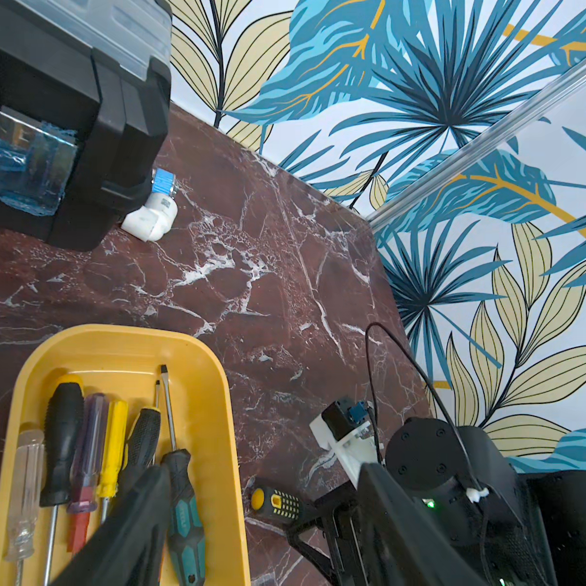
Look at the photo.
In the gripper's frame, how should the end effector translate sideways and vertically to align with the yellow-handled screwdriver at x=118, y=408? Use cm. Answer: Go 12.4 cm left and 12.4 cm down.
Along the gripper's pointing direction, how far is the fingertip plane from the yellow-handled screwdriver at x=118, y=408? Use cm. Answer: Close to 14.9 cm.
